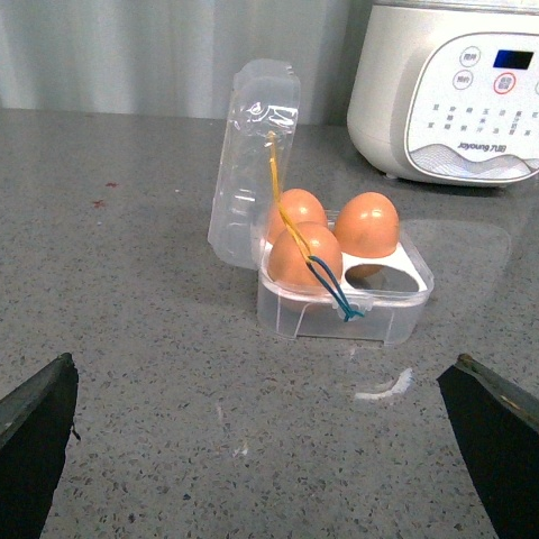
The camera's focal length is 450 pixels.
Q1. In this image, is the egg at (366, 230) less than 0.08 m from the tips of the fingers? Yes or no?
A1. no

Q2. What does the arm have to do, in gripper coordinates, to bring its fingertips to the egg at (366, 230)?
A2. 0.084 m right, then 0.046 m down, then 0.179 m forward

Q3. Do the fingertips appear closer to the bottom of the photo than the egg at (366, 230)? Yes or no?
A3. yes

